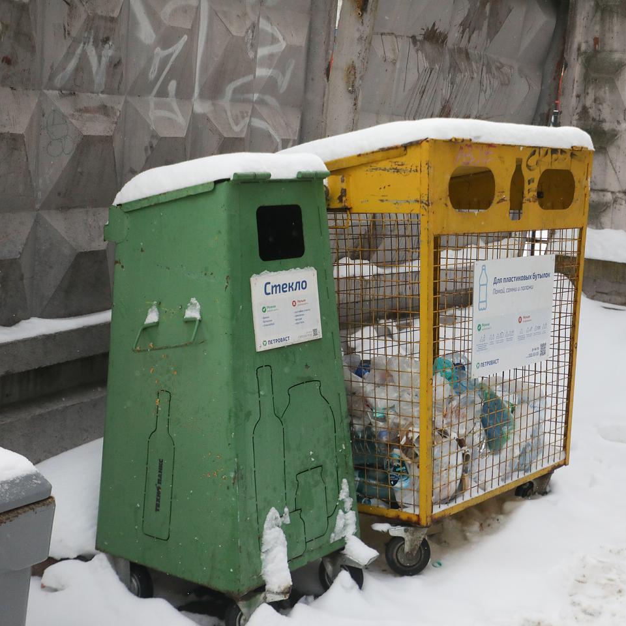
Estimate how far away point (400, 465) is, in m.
3.07
